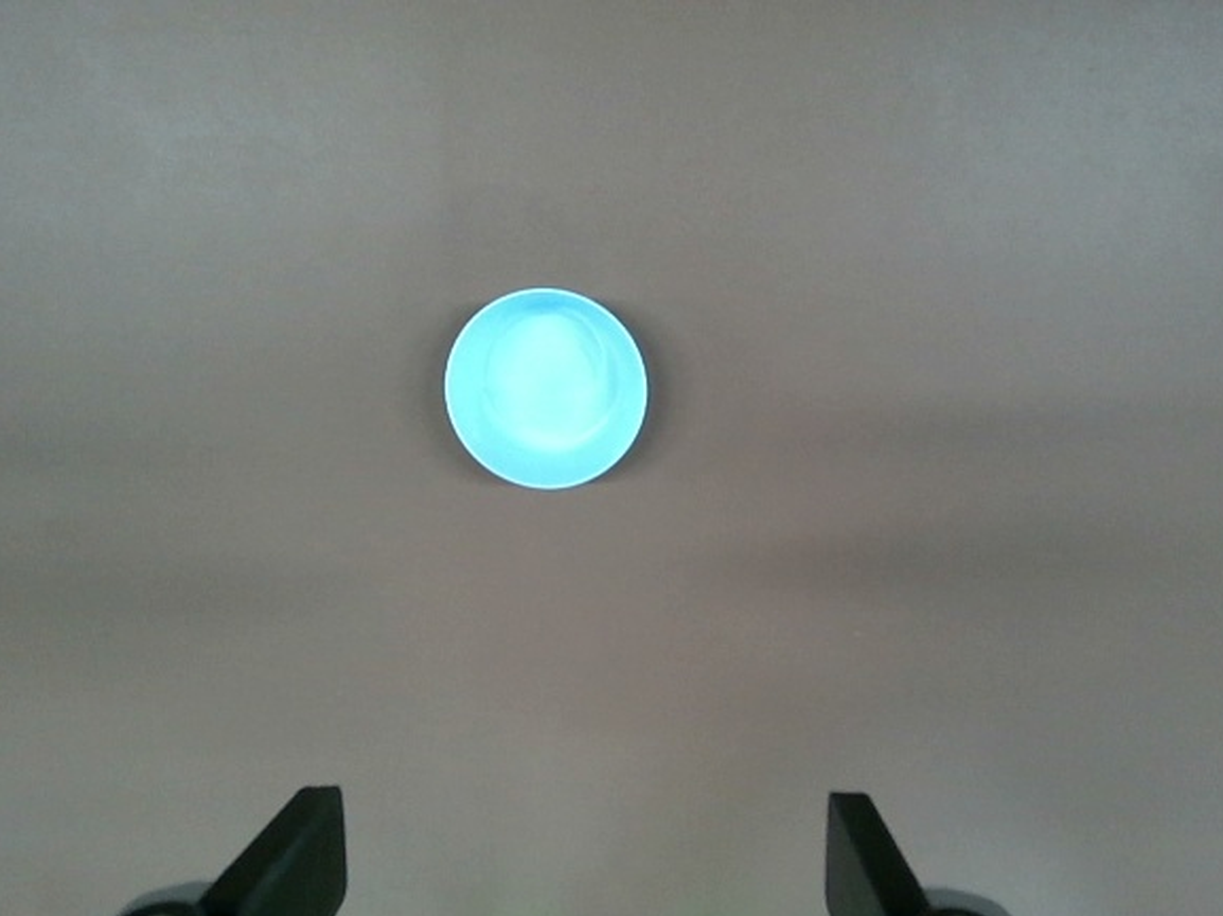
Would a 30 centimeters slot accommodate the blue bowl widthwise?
Yes.
